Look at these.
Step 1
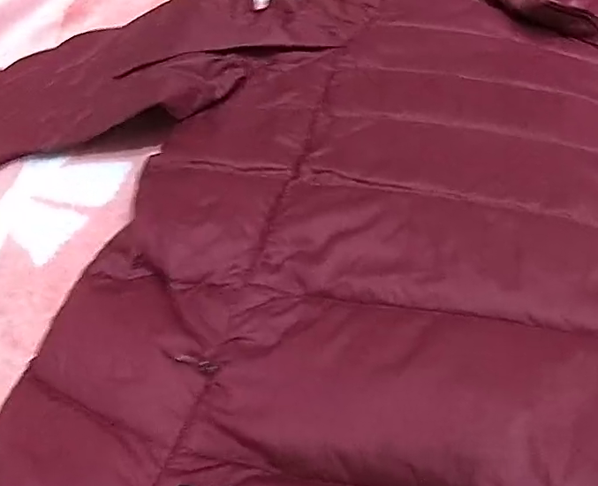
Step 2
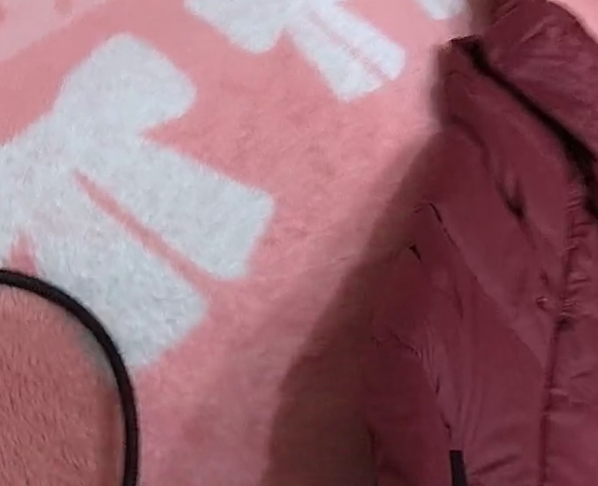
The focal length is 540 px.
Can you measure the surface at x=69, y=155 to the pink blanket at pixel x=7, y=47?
2.1 inches
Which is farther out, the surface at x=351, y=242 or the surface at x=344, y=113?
The surface at x=344, y=113
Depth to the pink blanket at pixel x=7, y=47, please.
6.2 inches
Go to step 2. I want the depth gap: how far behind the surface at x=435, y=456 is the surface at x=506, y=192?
4.2 inches
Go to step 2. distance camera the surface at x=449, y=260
6.6 inches
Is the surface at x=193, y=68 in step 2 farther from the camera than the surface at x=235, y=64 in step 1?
No
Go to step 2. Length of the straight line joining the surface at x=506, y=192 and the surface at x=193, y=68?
5.3 inches
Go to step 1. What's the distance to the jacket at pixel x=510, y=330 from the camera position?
6.7 inches
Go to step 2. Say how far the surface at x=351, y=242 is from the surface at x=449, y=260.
1.3 inches
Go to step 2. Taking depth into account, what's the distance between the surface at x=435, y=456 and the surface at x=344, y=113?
5.8 inches
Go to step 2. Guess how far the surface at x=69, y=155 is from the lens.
5.8 inches
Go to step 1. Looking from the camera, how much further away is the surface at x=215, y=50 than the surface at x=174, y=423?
5.8 inches
